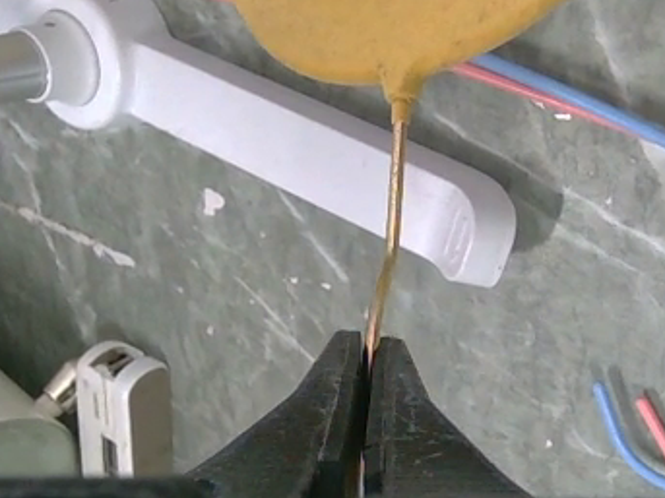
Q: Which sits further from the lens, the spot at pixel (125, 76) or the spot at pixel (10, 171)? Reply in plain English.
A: My answer is the spot at pixel (10, 171).
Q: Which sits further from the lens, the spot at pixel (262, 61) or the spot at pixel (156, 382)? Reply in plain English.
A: My answer is the spot at pixel (156, 382).
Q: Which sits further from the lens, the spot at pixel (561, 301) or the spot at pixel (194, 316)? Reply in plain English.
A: My answer is the spot at pixel (194, 316).
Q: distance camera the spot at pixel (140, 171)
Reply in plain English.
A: Around 344 millimeters.
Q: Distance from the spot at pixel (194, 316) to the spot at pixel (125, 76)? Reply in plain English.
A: Roughly 115 millimeters.
